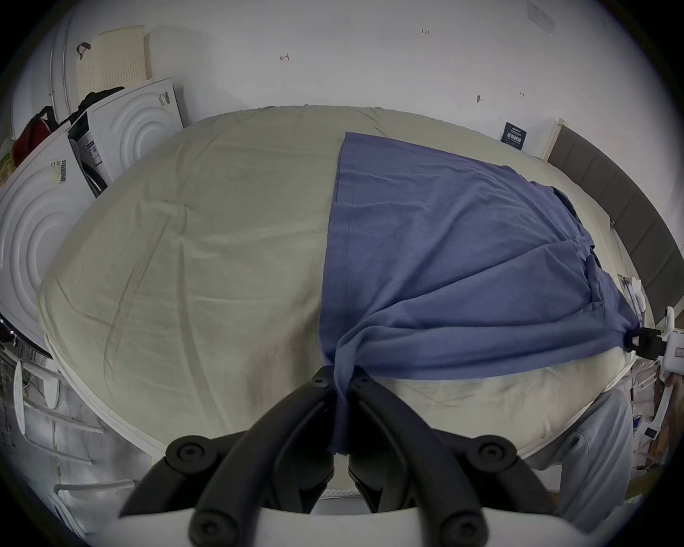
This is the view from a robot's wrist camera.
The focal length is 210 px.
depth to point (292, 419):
0.060 m
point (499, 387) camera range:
0.133 m
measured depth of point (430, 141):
0.437 m
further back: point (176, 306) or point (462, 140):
point (462, 140)
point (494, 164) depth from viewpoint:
0.415 m
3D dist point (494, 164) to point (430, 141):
0.189 m
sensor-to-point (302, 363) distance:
0.139 m
